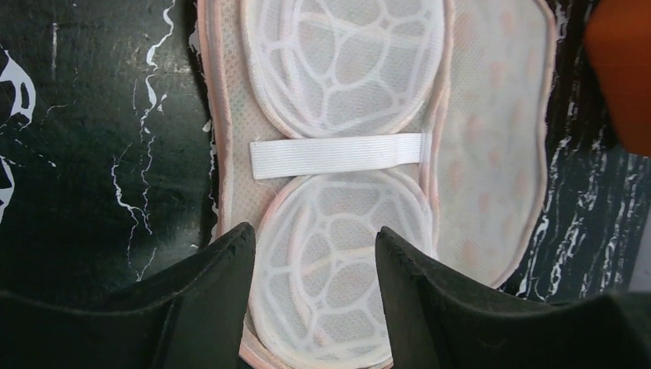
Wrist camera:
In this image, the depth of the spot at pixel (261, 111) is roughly 20.9cm.
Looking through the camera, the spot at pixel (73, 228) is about 17.6cm away.
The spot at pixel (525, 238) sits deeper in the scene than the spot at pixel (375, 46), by 15.0cm.
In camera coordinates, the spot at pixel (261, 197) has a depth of 21.8cm.
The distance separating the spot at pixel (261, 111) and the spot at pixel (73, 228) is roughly 11.6cm.
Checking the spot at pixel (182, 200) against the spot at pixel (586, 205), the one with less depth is the spot at pixel (182, 200).
